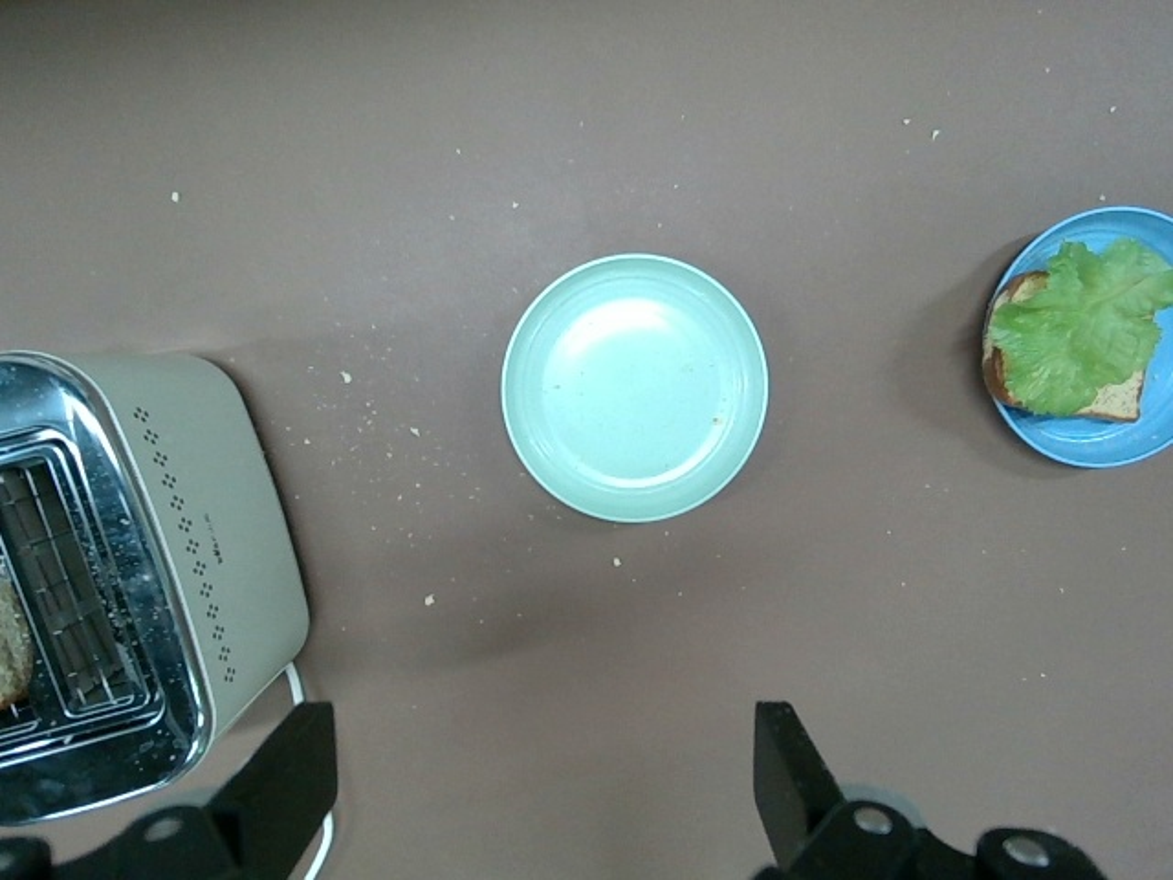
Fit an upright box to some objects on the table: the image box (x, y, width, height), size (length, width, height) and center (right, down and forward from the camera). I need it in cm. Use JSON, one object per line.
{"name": "blue plate", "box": [502, 255, 266, 267], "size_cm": [19.3, 19.3, 1.7], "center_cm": [3.7, -3.7, 54.1]}

